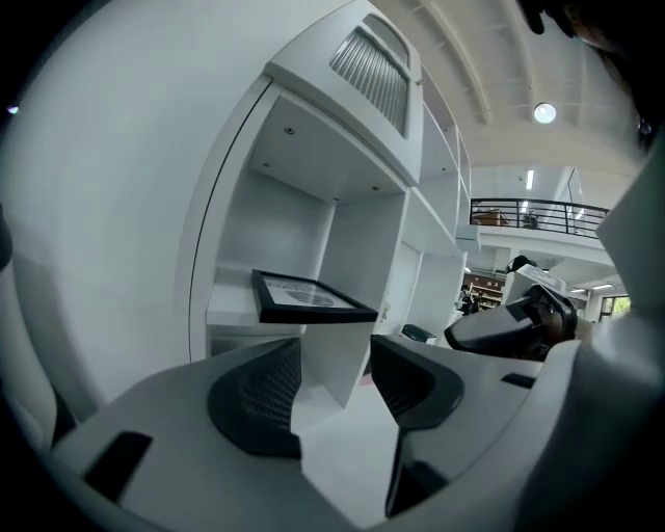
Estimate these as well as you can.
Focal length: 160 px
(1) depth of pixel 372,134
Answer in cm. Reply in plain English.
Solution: From the viewpoint of this photo, pixel 372,134 is 18 centimeters away.
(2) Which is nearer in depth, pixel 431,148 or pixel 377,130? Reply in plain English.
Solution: Of pixel 431,148 and pixel 377,130, the shallower in depth is pixel 377,130.
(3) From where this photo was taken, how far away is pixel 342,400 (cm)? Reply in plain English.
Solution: The estimated depth of pixel 342,400 from the camera is 29 centimeters.
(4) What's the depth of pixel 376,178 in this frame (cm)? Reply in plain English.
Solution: Measured from the camera, pixel 376,178 is 25 centimeters away.
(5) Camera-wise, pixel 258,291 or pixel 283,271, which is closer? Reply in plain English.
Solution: Out of pixel 258,291 and pixel 283,271, closest to the camera is pixel 258,291.
